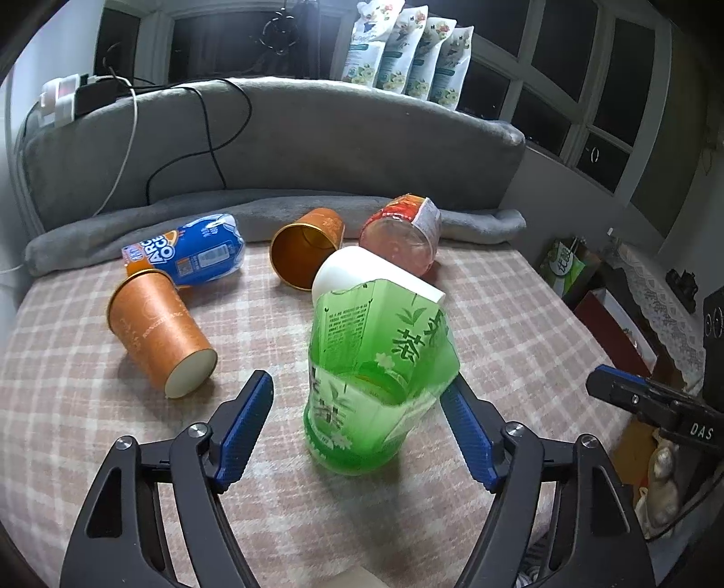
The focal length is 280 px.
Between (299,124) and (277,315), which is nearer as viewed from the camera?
(277,315)

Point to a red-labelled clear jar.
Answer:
(403,233)

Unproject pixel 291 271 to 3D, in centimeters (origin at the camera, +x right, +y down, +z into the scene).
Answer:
(-7.1, -3.2, 29.5)

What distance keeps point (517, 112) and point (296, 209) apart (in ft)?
4.883

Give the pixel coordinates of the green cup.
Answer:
(378, 384)

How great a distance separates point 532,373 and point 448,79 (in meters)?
0.571

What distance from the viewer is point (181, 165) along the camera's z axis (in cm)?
26.9

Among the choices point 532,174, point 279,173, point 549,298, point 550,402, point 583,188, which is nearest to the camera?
point 550,402

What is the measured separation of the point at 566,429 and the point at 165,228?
1.674ft

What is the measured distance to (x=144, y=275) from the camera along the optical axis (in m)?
0.170

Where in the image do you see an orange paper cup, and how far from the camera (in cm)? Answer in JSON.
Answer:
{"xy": [159, 328], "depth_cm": 15.5}

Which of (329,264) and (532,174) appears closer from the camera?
(329,264)

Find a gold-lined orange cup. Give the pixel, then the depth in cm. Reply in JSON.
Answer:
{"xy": [308, 246], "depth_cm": 32.4}

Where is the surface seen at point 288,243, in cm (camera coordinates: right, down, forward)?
(-7.4, -6.3, 29.4)

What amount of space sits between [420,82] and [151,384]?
64.1 cm

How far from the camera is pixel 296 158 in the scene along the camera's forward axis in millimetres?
319

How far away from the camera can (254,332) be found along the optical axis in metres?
0.240

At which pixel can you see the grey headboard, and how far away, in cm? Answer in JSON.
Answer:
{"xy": [272, 144], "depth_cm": 29.6}

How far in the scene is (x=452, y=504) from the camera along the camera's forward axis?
0.505 feet

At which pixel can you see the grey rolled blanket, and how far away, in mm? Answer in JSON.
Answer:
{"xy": [272, 206], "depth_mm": 316}

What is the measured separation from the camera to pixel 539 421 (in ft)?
0.690

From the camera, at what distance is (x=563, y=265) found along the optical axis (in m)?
0.591

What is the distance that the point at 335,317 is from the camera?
0.120 meters
